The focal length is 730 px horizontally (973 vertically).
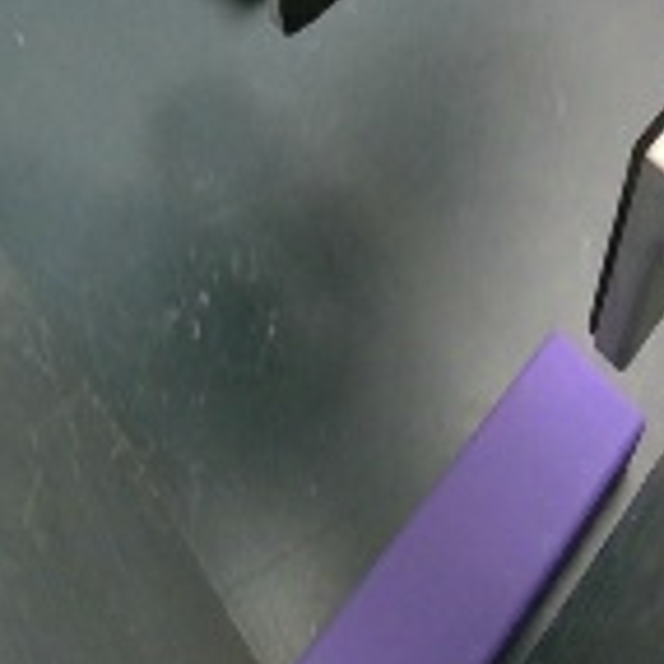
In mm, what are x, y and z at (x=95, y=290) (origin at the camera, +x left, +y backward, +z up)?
(77, -249, 11)

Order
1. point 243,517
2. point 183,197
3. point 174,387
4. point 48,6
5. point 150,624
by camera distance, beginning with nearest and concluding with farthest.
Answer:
point 150,624
point 243,517
point 174,387
point 183,197
point 48,6

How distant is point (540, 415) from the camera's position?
7.45 inches

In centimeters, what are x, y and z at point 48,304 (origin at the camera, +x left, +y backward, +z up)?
(9.2, -24.9, 0.7)

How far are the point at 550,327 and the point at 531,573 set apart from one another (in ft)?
0.23

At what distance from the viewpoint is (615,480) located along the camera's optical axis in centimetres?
19.3

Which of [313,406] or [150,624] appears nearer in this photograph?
[150,624]

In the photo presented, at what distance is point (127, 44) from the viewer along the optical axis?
11.74 inches

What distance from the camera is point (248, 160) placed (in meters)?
0.27

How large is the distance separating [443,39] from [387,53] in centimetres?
2.3

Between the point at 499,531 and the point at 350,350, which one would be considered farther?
the point at 350,350

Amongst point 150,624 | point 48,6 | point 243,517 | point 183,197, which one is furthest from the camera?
point 48,6

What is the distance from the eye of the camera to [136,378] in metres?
0.23

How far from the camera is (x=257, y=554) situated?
0.20 metres

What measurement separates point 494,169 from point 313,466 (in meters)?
0.10

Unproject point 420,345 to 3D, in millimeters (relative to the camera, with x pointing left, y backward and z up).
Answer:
(-28, -226, -3)

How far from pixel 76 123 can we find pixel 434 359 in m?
0.15

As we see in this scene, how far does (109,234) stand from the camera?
25.8 centimetres

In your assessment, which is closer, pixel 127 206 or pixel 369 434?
pixel 369 434

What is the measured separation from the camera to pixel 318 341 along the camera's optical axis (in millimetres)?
231

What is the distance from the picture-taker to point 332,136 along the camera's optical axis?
0.871 ft

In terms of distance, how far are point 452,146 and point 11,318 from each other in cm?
14.9

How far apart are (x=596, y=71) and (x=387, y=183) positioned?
0.09m
